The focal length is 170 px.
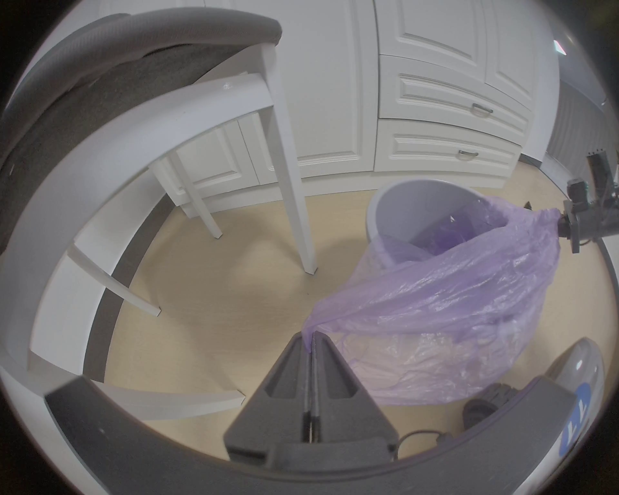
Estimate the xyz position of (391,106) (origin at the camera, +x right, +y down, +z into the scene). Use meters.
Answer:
(0.234, -0.403, 0.352)

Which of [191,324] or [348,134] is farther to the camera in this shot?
[348,134]

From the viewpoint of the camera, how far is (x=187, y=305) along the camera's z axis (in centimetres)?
39.1

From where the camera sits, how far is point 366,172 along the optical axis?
0.538 m

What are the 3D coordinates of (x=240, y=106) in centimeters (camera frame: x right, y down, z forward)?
(-5.9, -12.2, 11.1)

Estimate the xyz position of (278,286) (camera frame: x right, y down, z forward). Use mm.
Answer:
(-75, 95, 400)

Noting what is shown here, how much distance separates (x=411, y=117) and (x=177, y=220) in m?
1.029

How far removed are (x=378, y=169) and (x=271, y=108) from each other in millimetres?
486

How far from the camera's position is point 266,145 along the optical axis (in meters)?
0.450

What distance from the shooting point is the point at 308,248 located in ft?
1.091

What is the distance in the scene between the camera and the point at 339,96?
1.132 feet

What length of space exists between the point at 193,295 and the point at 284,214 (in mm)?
391

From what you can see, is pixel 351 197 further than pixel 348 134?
Yes

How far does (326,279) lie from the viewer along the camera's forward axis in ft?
1.295

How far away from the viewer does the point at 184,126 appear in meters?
0.078

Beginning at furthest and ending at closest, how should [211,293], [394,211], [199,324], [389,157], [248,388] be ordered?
[389,157], [211,293], [199,324], [248,388], [394,211]

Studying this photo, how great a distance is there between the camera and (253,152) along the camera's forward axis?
462 mm

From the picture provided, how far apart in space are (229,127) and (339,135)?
32.7cm

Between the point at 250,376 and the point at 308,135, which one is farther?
the point at 308,135

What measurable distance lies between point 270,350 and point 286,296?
0.125 meters

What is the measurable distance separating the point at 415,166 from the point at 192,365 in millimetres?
899

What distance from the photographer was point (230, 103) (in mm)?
101

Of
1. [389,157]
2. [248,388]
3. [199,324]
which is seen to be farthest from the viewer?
[389,157]
